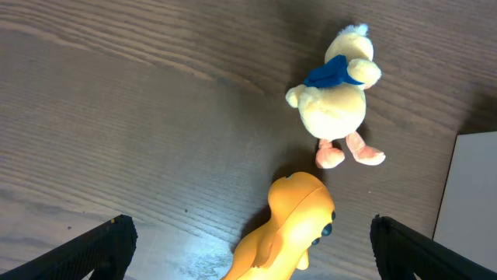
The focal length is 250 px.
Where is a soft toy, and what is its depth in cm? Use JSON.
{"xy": [328, 99], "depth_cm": 23.9}
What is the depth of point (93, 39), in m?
0.305
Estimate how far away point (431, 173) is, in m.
0.295
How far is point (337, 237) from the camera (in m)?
0.290
